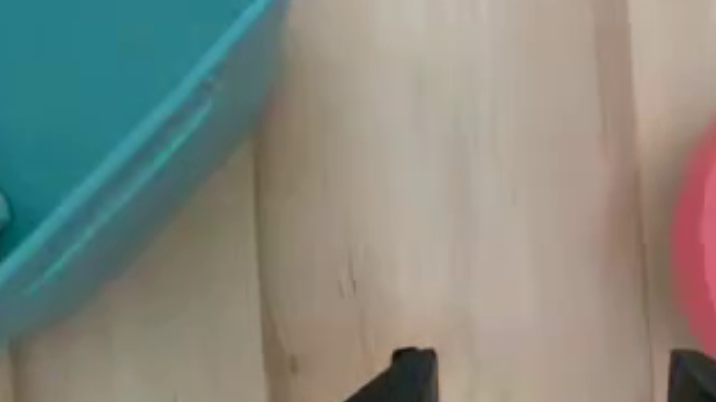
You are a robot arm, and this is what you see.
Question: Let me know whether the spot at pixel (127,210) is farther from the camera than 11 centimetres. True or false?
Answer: true

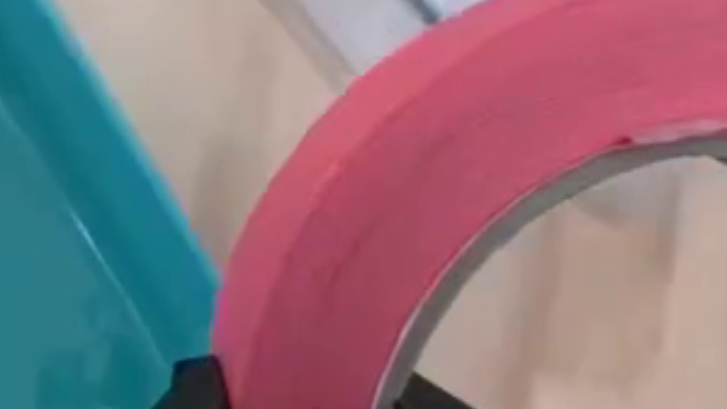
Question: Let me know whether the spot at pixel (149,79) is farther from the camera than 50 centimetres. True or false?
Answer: false

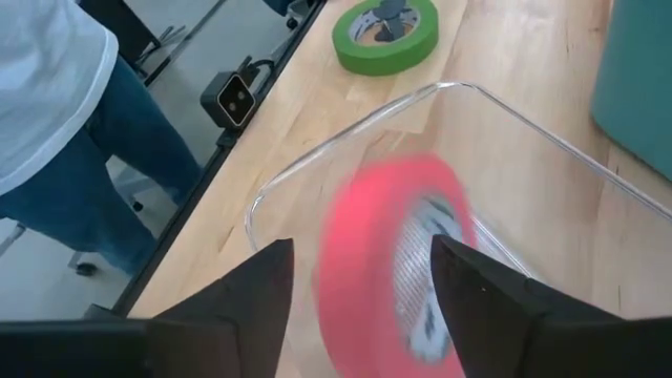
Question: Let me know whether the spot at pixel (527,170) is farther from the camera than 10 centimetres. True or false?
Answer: true

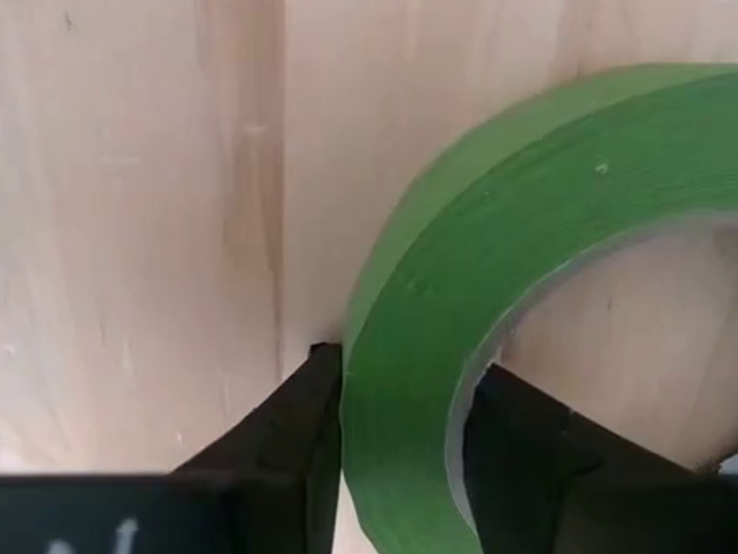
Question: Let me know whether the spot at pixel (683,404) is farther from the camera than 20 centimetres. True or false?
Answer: false

